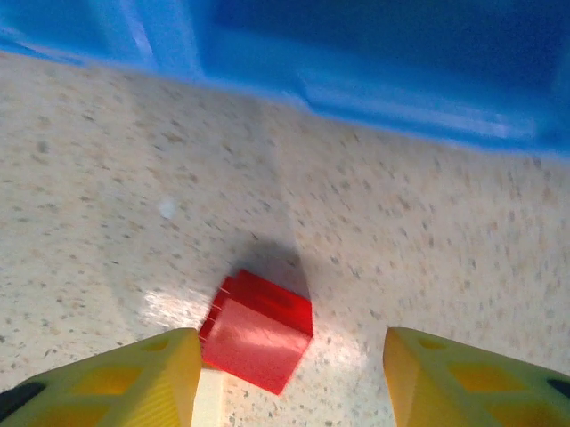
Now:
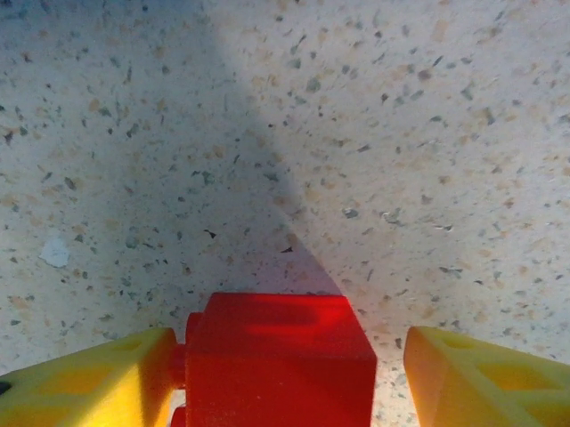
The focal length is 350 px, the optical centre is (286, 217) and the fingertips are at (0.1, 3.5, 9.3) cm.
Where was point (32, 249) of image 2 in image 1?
[154, 202]
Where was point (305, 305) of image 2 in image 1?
[288, 297]
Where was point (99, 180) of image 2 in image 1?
[208, 182]
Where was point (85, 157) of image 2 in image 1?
[207, 167]
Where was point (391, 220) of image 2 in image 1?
[354, 272]
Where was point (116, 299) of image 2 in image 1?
[186, 248]
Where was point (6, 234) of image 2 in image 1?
[145, 188]
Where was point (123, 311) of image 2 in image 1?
[187, 256]
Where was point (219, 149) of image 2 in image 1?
[280, 195]
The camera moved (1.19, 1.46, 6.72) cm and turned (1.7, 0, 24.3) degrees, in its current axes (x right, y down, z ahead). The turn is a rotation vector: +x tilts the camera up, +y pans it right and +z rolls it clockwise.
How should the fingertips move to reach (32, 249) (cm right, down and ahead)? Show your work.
Same point in image 1: (154, 202)
Lens distortion: small
Corrected for the turn = (154, 202) rotated by (-1.7, 0, -24.3) degrees = (161, 268)
Parallax in x = 161 - 32 = 129 px
Pixels from centre = 161 - 286 = -125 px
Depth = (focal length * move right - pixels from centre * move ahead) / parallax = (350 * 1.19 - (-125) * 6.72) / 129 = (416.5 - (-840)) / 129 = 1256.5 / 129 = 9.7 cm
Right of the camera = (x - centre x) * depth / focal length = (32 - 286) * 9.7 / 350 = -7.0 cm
Down from the camera = (y - centre y) * depth / focal length = (249 - 217) * 9.7 / 350 = 0.9 cm
From the fingertips = (right, down, depth) - fingertips = (-7.0, 0.9, 9.7) - (0.1, 3.5, 9.3) = (-7.1, -2.6, 0.4) cm
Between the fingers? no
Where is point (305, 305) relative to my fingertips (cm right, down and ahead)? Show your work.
Same point in image 1: (288, 297)
Lens distortion: small
Corrected for the turn = (288, 297) rotated by (-1.7, 0, -24.3) degrees = (323, 300)
Parallax in x = 323 - 305 = 18 px
Pixels from centre = 323 - 286 = 37 px
Depth = (focal length * move right - pixels from centre * move ahead) / parallax = (350 * 1.19 - 37 * 6.72) / 18 = (416.5 - 248.64) / 18 = 167.86 / 18 = 9.3 cm
Right of the camera = (x - centre x) * depth / focal length = (305 - 286) * 9.3 / 350 = 0.5 cm
Down from the camera = (y - centre y) * depth / focal length = (305 - 217) * 9.3 / 350 = 2.3 cm
From the fingertips = (right, down, depth) - fingertips = (0.5, 2.3, 9.3) - (0.1, 3.5, 9.3) = (0.4, -1.2, 0.0) cm
Between the fingers? yes
